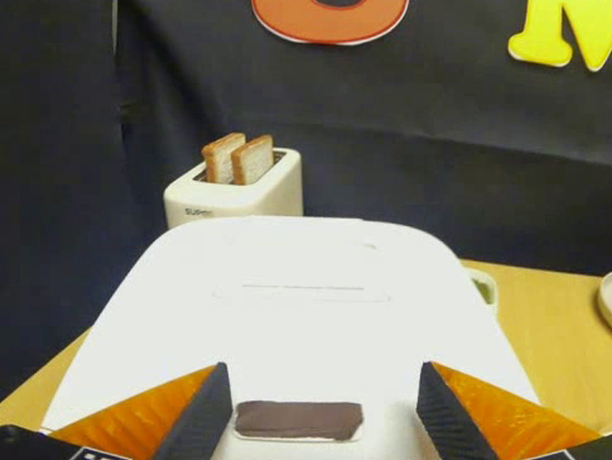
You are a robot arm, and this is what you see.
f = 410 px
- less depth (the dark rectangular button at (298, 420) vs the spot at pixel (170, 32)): The dark rectangular button at (298, 420).
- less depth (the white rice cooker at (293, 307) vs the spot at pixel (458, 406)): The spot at pixel (458, 406).
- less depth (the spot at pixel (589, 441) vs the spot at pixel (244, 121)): The spot at pixel (589, 441).
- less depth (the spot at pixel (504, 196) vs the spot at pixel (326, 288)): The spot at pixel (326, 288).
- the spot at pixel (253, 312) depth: 0.232 m.
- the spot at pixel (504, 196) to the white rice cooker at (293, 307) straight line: 0.505 m.
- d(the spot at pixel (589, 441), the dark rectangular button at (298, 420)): 0.115 m.
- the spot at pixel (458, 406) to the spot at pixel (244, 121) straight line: 0.612 m.
